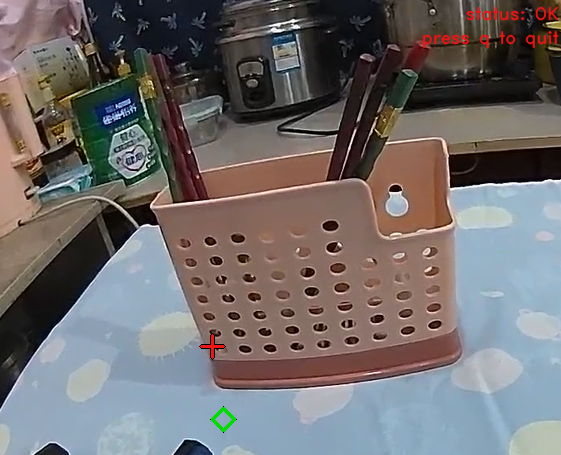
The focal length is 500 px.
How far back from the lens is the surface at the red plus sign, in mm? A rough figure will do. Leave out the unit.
355
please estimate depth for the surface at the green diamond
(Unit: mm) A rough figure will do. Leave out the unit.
334
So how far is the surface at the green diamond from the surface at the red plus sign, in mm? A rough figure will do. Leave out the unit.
52
